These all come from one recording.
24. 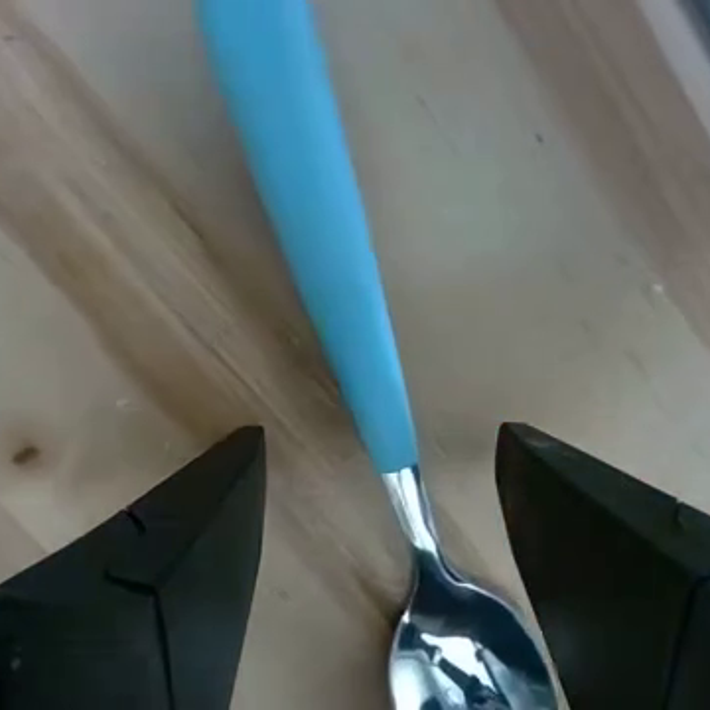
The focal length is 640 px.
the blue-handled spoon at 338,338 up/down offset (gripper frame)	Up by 23 millimetres
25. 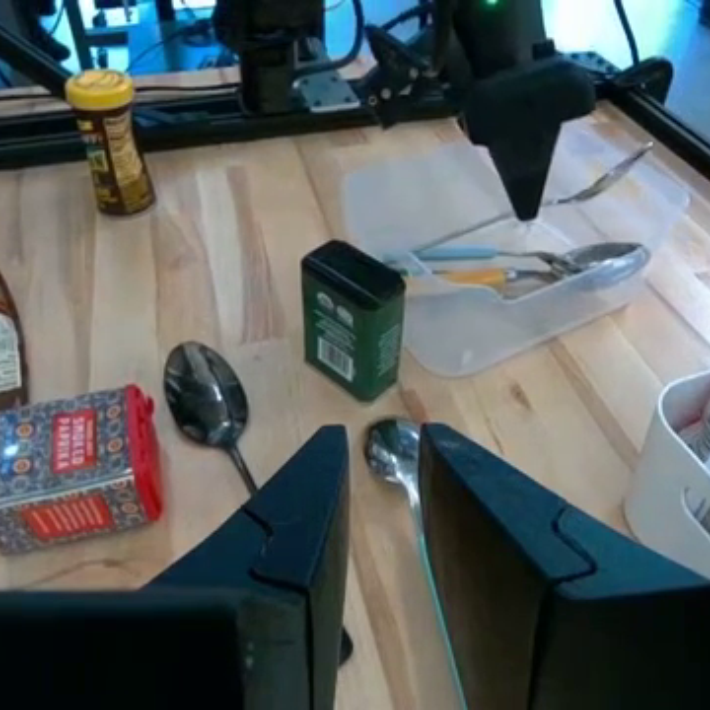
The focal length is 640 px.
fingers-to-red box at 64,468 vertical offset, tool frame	Down by 105 millimetres
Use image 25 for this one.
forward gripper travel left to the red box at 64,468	171 millimetres
